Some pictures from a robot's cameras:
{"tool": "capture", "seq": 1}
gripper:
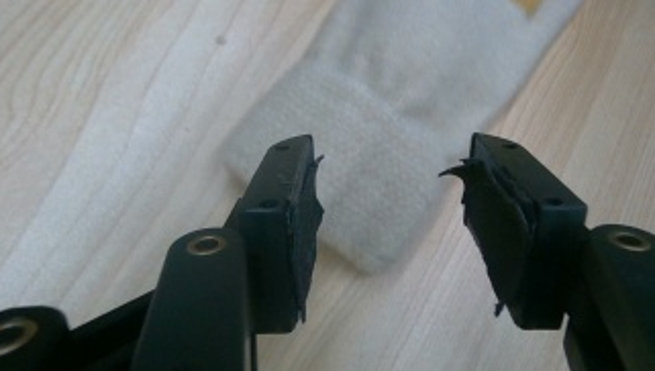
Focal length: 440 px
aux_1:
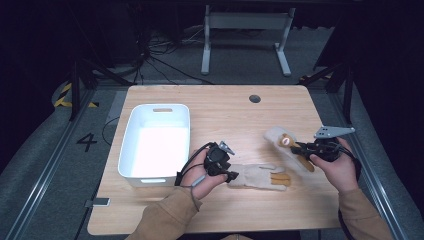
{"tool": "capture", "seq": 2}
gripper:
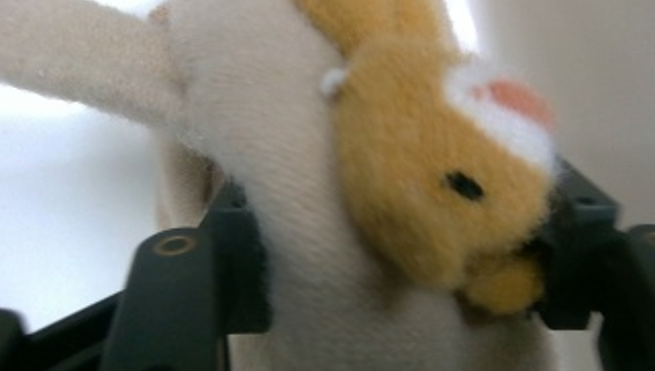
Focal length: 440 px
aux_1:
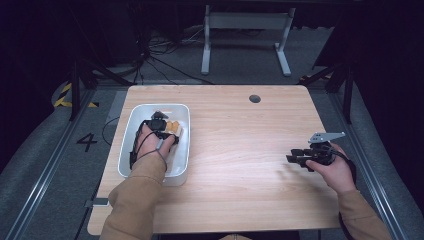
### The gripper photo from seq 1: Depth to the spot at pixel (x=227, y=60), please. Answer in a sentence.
The spot at pixel (x=227, y=60) sits about 18.3 cm away.

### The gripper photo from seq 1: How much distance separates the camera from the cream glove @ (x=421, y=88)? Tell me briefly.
16.1 cm from the camera.

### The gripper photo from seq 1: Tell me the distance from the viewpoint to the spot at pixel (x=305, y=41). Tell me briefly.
Roughly 19.0 cm.

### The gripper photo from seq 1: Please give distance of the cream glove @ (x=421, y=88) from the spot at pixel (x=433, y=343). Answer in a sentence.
I get 9.4 cm.

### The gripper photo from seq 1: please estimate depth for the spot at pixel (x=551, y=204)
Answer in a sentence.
It's 7.4 cm away.

